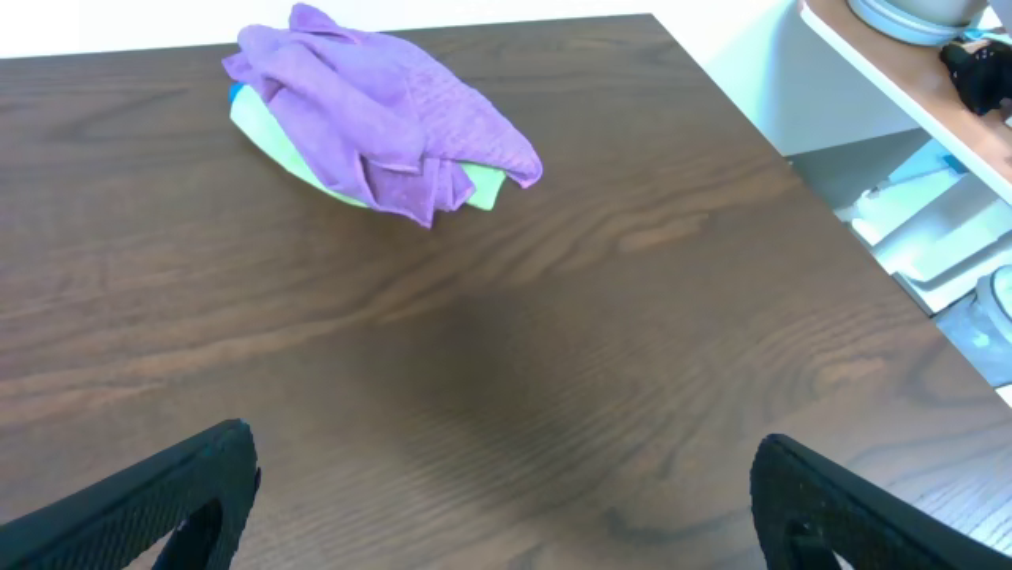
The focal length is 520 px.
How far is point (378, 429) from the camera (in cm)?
33.9
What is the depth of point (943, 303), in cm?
169.1
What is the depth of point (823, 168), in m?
1.564
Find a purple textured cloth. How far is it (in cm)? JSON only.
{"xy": [377, 111], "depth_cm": 36.9}
